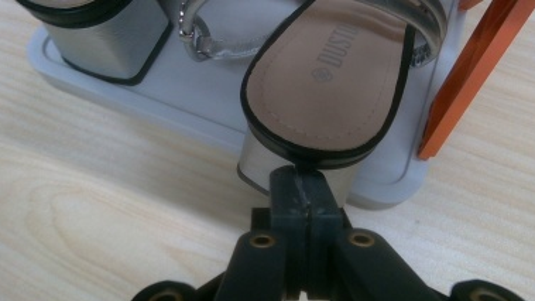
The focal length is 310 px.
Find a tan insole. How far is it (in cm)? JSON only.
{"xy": [323, 77], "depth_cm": 9.6}
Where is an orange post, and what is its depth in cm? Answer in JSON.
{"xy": [491, 24], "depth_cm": 13.3}
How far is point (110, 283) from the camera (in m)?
0.152
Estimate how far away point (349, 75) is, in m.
0.097
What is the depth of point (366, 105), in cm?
9.3
